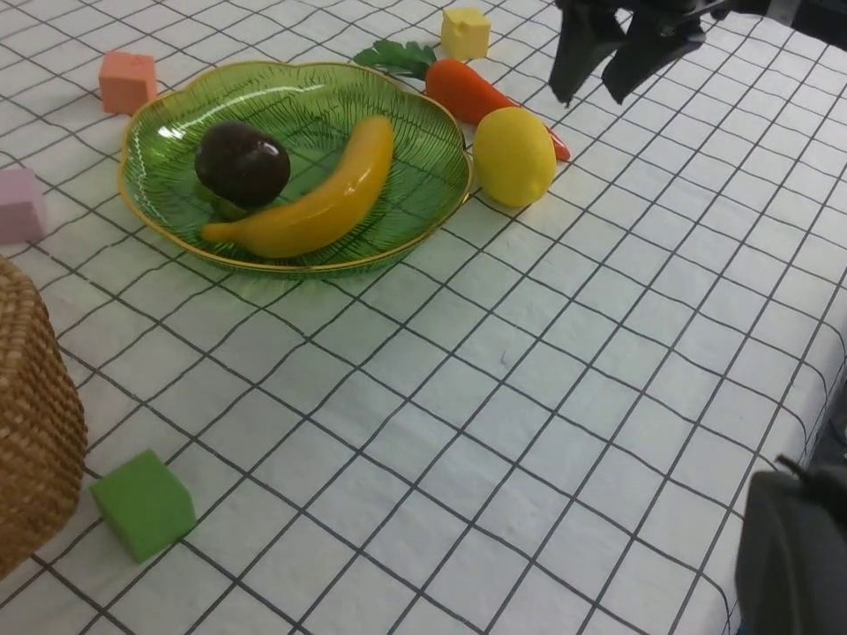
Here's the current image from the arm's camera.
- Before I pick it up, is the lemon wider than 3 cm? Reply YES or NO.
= YES
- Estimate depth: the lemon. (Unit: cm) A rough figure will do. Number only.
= 59
